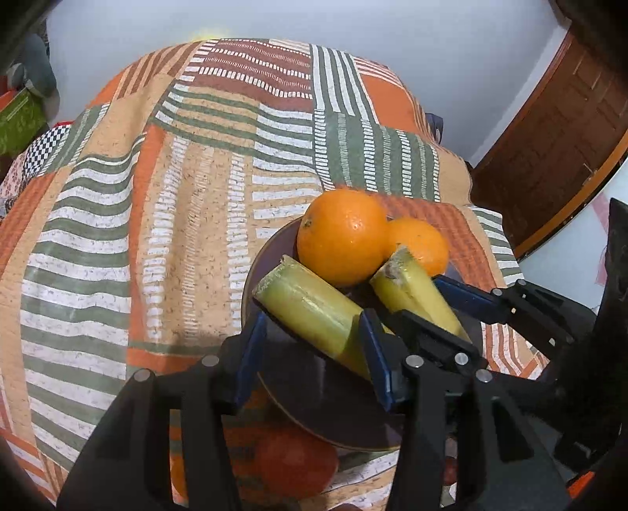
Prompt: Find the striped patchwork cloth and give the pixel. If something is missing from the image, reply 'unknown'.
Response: [157, 197]

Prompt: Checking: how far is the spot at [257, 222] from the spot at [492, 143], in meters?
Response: 2.194 metres.

